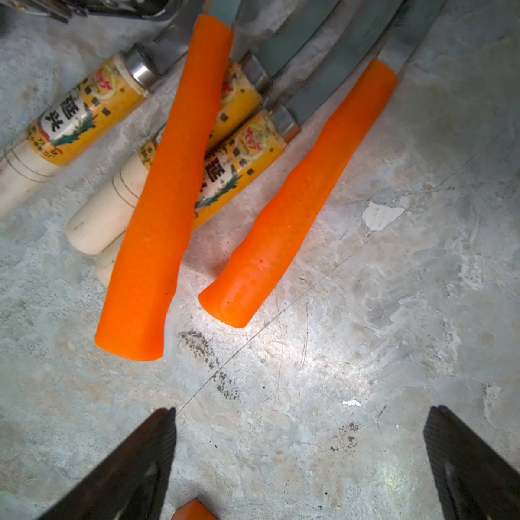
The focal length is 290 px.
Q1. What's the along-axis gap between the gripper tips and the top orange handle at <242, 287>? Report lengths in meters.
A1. About 0.069 meters.

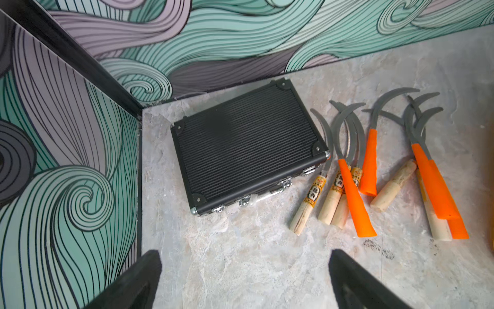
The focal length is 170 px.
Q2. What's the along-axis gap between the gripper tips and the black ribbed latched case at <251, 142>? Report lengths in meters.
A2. About 0.277 meters.

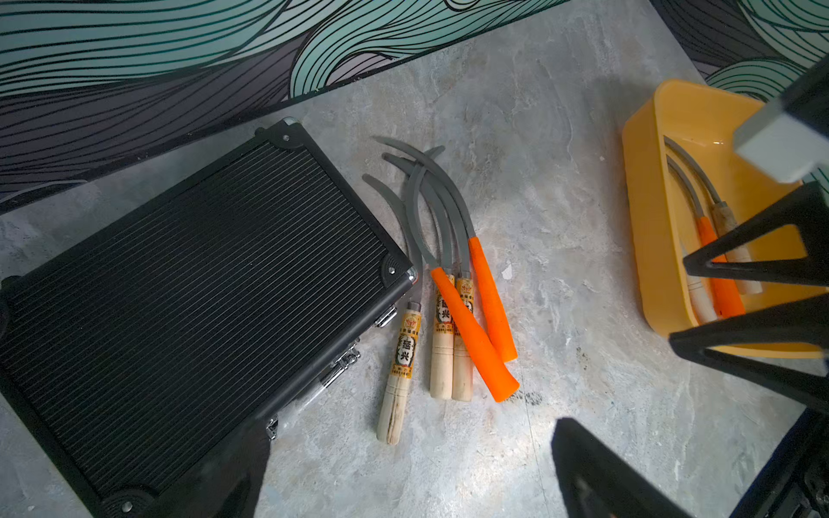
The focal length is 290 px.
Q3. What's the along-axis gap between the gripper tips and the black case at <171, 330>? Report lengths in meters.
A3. About 0.126 meters.

